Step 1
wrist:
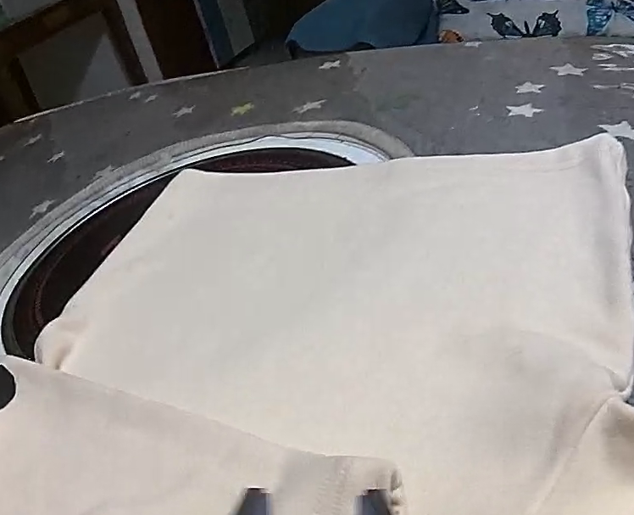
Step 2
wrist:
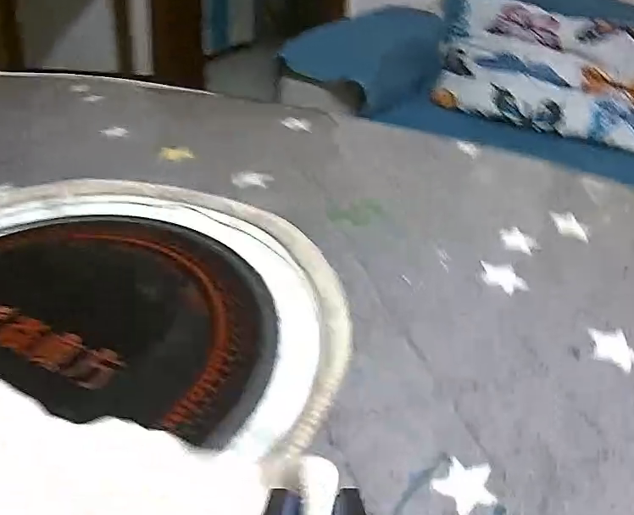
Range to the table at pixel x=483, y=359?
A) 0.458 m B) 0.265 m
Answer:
B
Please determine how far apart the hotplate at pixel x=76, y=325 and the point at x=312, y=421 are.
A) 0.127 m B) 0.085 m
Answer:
A
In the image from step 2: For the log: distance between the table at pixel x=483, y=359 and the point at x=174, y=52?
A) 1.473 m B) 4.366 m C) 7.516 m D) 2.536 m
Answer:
D
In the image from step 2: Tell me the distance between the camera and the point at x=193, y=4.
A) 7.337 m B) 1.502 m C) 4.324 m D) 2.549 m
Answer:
D
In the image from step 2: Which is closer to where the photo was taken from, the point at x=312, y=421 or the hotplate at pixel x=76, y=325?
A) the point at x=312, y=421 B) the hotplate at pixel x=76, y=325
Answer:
A
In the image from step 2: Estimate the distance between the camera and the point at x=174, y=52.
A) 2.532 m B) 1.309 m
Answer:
A
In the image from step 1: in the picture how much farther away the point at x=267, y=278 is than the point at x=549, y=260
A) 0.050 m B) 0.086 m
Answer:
A
